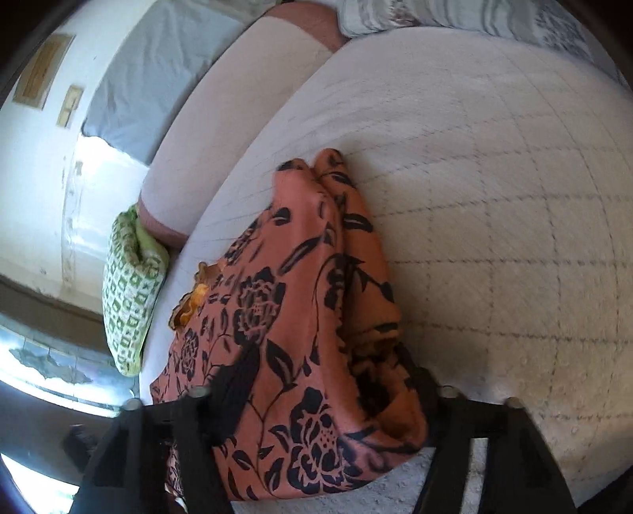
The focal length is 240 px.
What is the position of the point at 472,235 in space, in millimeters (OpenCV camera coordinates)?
(81, -21, 107)

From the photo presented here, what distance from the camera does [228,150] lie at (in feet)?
1.564

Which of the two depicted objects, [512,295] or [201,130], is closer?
[512,295]

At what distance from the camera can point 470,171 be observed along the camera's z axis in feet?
0.364

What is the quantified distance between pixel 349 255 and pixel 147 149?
752mm

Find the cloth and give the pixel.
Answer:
(317, 316)

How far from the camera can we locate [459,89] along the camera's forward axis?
12.1 cm

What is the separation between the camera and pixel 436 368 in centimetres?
10.5

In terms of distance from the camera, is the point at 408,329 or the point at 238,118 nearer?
the point at 408,329

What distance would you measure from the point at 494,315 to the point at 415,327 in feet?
0.141

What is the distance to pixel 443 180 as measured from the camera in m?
0.123

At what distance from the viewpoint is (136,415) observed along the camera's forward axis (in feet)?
0.188

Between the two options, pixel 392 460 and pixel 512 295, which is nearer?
pixel 392 460

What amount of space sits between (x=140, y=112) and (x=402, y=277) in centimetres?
76.0

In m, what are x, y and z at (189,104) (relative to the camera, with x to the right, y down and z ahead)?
(-0.293, -0.395, 0.400)

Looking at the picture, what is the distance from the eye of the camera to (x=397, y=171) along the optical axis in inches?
5.90

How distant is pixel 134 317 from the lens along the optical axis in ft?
1.786
